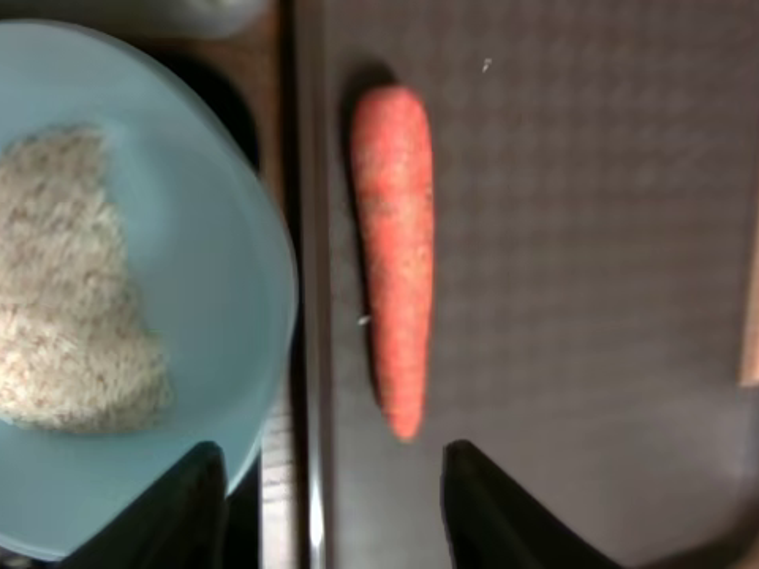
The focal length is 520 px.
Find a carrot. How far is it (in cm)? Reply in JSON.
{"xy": [391, 147], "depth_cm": 17.2}
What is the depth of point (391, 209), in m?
0.178
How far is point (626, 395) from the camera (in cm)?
26.5
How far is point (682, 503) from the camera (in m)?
0.291
